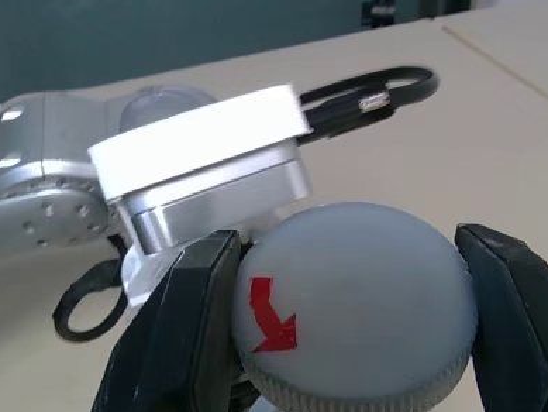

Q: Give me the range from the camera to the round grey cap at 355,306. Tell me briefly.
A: 105 mm or so.
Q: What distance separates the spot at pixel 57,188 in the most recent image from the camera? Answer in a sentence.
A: The depth is 207 mm.
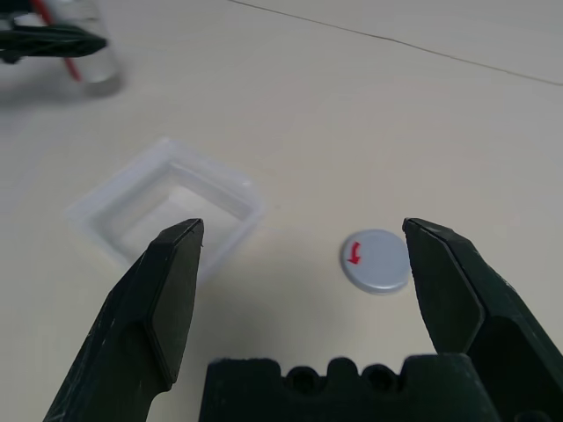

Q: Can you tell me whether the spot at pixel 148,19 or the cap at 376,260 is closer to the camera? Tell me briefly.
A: Closer: the cap at 376,260
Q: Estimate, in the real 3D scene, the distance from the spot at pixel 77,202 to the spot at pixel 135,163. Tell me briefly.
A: Best guess: 68 mm.
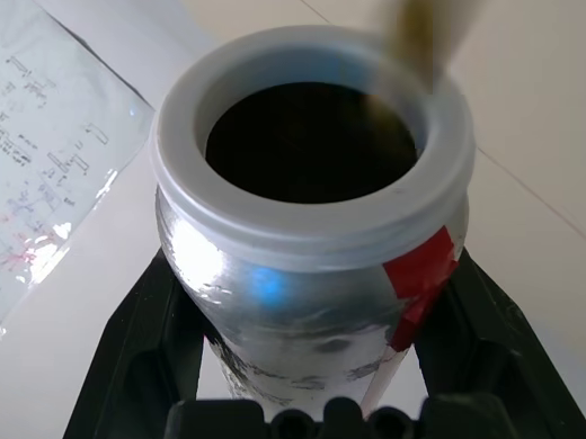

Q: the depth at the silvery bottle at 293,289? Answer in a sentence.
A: It's about 66 mm away.
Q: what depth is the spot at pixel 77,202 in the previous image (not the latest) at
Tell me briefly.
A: Approximately 338 mm.
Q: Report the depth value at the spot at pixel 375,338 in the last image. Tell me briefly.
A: 78 mm.
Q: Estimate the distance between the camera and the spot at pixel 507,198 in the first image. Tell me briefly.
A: Roughly 517 mm from the viewpoint.
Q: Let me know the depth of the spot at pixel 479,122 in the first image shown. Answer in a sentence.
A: I'd estimate 629 mm.
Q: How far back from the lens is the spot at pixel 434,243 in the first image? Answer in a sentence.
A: The spot at pixel 434,243 in the first image sits about 114 mm away.
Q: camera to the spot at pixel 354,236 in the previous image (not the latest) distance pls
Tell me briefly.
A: About 282 mm from the camera.
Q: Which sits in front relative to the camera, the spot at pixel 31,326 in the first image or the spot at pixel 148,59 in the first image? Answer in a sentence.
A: The closer one is the spot at pixel 31,326 in the first image.
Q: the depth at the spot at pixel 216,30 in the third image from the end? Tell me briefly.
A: Estimated at 1485 mm.
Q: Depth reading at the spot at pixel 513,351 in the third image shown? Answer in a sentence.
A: The spot at pixel 513,351 in the third image shown sits about 76 mm away.
